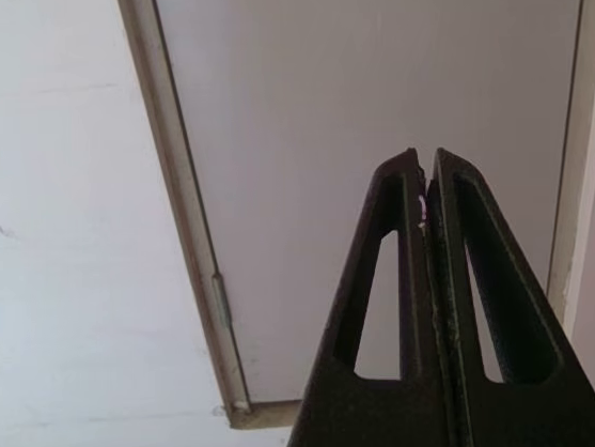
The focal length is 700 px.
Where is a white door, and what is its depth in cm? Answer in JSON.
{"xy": [363, 22], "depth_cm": 83.3}
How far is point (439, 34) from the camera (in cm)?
84.5
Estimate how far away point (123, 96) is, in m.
0.851
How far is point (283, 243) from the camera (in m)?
1.016
